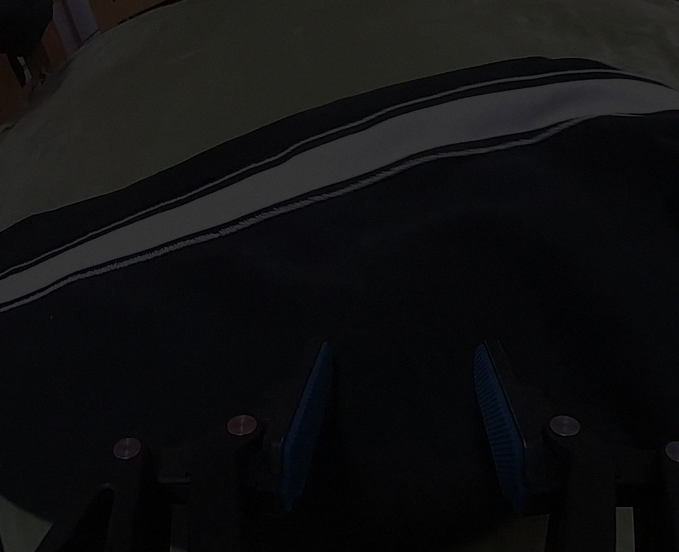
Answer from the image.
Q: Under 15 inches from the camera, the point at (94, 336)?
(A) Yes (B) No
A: A
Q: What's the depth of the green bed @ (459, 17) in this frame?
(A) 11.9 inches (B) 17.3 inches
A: B
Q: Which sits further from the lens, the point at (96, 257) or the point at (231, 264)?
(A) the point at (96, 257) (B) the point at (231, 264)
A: A
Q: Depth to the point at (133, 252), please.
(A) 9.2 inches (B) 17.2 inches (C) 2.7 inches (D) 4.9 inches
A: A
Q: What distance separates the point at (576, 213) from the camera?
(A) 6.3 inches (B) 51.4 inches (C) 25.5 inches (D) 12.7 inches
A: A
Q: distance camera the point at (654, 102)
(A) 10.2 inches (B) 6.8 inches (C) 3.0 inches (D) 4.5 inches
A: B
